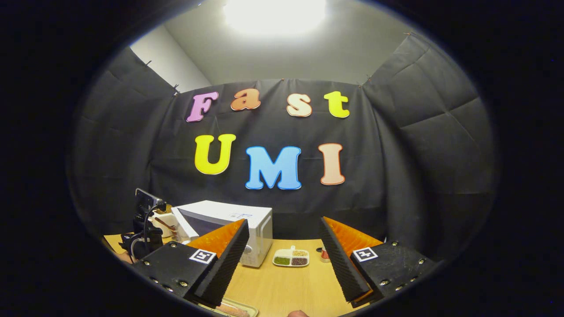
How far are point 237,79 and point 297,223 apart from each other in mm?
2821

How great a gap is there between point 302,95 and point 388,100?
0.660 metres

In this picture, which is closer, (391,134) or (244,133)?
(391,134)

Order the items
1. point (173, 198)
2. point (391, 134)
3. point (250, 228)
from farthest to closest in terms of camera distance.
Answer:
1. point (173, 198)
2. point (391, 134)
3. point (250, 228)

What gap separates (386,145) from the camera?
2.222 ft

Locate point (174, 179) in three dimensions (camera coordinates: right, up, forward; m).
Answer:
(-0.834, -0.160, 0.847)

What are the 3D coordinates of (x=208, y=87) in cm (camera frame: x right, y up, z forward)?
(-71.8, 81.4, 106.1)

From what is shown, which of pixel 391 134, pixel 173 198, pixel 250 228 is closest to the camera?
pixel 250 228

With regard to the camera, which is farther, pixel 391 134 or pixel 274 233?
pixel 274 233

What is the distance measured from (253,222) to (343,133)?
851 mm

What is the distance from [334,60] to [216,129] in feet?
7.069

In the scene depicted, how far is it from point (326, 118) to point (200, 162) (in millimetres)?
994

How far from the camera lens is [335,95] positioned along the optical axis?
38.47 inches

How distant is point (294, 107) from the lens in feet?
3.245

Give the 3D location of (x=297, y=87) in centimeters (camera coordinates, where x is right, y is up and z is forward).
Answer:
(12.8, 70.8, 103.4)

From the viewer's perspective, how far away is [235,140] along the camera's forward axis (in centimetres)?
95.2

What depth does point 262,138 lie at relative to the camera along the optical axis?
0.951 meters

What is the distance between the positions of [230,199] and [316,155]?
0.671m

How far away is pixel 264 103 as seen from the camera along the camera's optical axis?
1.004m

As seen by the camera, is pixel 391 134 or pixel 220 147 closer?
pixel 391 134

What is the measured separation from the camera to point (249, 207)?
2.110ft

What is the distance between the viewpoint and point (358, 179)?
82.6 centimetres

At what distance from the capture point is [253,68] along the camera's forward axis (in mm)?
1949
